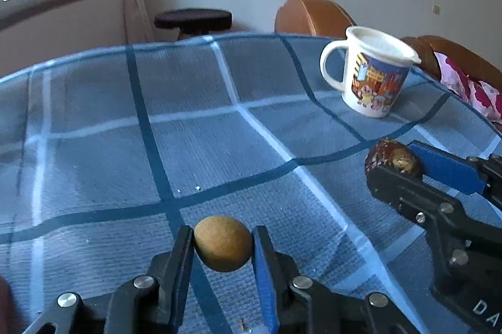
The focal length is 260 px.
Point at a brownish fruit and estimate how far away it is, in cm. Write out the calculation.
Pixel: (222, 239)
Edges: (195, 244), (252, 244)
Span in pixels = 252 - 195 = 57 px
Real span ~ 2.5 cm
Depth = focal length * real span / span in pixels = 260 * 2.5 / 57 = 11.4 cm
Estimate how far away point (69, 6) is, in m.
1.19
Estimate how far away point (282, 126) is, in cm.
24.8
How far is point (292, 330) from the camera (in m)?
0.06
